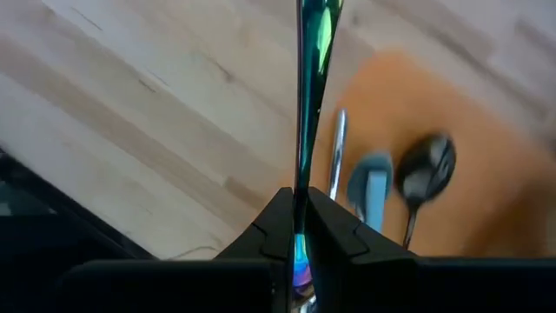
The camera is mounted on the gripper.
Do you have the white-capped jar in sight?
no
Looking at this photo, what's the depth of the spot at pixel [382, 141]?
approx. 25.3 cm
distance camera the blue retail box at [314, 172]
I can't answer that: there isn't a blue retail box in the photo.
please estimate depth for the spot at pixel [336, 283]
approx. 7.2 cm
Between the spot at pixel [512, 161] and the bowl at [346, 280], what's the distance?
There isn't a bowl in this view.
